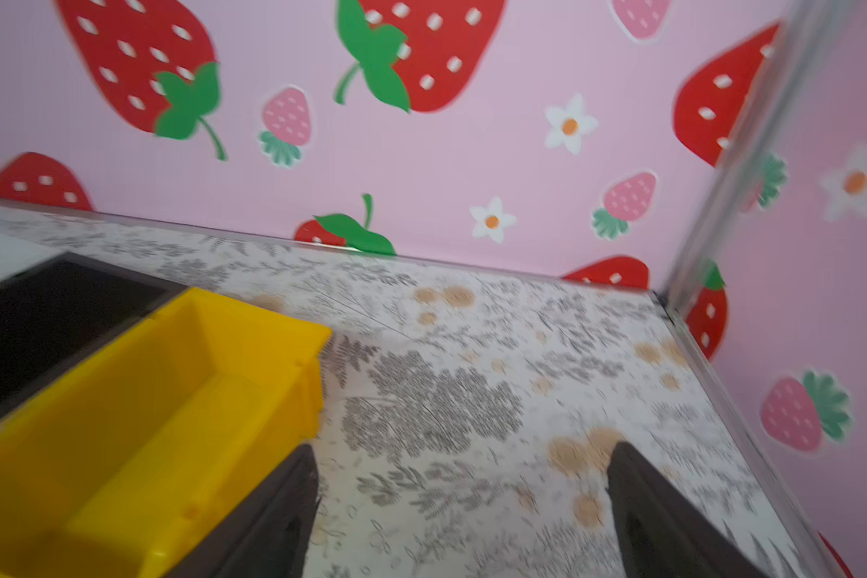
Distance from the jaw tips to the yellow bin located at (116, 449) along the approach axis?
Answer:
3.9 inches.
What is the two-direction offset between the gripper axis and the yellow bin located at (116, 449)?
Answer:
Left by 9.1 inches / down by 4.9 inches.
